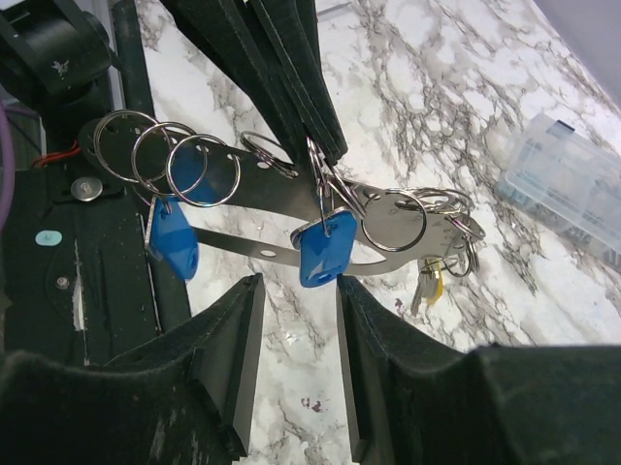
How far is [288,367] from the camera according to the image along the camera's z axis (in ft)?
1.181

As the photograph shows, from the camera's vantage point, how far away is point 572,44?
67.2 centimetres

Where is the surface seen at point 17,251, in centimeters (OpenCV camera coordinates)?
(-28.2, 1.5, 35.8)

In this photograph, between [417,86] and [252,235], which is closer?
[252,235]

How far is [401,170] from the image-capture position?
0.483 m

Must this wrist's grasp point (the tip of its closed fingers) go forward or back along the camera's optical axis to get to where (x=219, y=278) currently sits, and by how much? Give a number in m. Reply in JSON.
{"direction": "forward", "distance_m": 0.236}

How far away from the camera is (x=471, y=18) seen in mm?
650

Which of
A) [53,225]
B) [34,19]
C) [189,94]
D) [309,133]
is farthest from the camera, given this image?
[189,94]

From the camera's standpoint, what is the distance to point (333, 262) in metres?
0.133

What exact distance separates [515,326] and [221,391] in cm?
41.8

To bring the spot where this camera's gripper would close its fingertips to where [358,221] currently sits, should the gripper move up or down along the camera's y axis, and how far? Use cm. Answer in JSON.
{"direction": "up", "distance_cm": 2.4}

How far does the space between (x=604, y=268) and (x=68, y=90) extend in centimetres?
62.6

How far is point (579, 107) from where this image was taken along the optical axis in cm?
60.2

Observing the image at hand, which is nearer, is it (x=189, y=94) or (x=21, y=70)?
(x=21, y=70)

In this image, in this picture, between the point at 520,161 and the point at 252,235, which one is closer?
the point at 252,235

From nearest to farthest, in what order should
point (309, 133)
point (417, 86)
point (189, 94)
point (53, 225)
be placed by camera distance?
point (309, 133) < point (53, 225) < point (189, 94) < point (417, 86)

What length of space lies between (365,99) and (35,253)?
42.8cm

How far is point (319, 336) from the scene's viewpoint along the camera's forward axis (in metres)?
0.378

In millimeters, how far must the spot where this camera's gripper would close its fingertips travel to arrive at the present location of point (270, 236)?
268

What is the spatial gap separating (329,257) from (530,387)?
0.330 ft

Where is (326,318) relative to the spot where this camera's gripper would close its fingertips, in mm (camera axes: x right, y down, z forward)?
(19, 65, 237)

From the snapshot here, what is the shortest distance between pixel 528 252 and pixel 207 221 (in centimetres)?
38.4

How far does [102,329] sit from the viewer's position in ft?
1.134

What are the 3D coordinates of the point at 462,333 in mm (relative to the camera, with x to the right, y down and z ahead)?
(159, 105, 404)

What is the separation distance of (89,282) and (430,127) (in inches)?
17.81

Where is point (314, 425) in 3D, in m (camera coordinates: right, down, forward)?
(0.001, 0.173, 0.343)

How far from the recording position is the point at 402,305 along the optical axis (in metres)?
0.406
